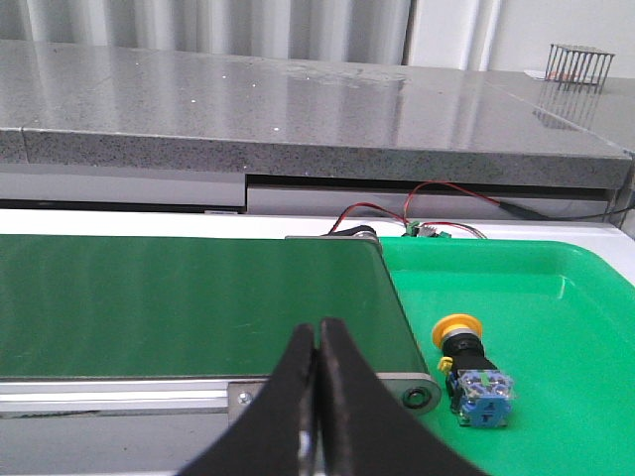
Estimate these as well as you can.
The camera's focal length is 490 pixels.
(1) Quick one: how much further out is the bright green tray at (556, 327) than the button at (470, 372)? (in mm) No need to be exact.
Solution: 97mm
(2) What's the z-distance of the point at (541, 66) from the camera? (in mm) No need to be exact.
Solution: 1168mm
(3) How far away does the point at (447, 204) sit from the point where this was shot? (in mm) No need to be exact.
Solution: 602mm
